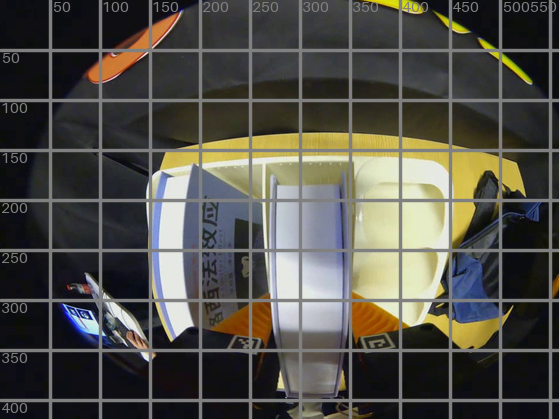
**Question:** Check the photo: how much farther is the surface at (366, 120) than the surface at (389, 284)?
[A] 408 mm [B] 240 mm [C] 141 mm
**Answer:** [C]

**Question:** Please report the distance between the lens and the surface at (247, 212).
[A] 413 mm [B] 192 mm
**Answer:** [B]

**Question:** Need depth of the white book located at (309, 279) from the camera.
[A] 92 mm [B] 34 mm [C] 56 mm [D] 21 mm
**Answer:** [A]

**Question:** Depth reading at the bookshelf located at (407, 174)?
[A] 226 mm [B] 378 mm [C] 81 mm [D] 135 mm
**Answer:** [D]

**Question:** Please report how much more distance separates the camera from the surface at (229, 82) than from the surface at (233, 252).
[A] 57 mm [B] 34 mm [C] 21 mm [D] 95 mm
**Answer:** [A]

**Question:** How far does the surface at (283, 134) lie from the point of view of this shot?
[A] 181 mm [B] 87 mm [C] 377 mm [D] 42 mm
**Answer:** [C]

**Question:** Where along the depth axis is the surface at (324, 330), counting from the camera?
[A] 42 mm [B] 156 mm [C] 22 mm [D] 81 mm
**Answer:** [D]

